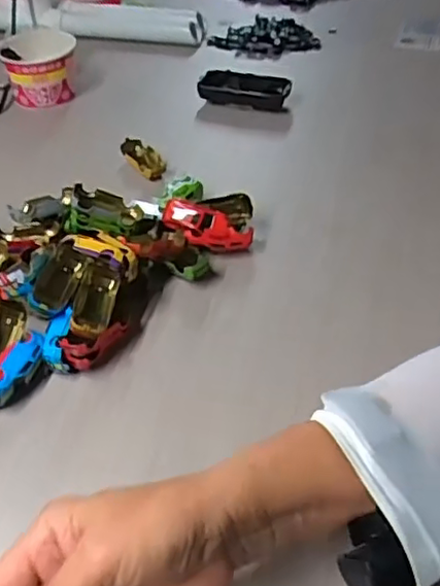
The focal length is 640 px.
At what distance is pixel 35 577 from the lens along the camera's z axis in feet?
0.982

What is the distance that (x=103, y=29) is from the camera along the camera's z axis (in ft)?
2.907

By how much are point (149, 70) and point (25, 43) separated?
0.520 feet

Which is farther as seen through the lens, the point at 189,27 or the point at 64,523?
the point at 189,27

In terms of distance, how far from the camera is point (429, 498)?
34.4 cm

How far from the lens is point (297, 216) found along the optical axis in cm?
61.7

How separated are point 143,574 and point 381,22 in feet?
2.438

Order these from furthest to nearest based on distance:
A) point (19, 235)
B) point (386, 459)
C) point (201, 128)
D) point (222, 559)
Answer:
1. point (201, 128)
2. point (19, 235)
3. point (386, 459)
4. point (222, 559)

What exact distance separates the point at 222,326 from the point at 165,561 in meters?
0.267

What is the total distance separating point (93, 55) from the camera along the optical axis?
0.869m

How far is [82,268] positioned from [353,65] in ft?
1.439

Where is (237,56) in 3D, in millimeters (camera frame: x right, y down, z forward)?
(22, -303, 831)

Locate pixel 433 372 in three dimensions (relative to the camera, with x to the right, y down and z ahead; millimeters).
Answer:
(125, 47, 384)

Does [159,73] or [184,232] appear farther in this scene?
[159,73]

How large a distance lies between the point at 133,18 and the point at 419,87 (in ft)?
1.272

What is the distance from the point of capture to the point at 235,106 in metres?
0.747

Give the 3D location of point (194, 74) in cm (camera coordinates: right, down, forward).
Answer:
(-3.3, -27.9, 82.5)

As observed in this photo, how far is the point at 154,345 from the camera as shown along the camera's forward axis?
0.505 meters

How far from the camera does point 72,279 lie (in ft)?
1.726

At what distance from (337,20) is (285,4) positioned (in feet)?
0.285

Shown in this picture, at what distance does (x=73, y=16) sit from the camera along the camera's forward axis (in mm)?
903

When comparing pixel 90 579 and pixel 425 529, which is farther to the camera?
pixel 425 529

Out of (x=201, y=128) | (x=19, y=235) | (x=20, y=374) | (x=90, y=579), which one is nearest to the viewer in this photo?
(x=90, y=579)
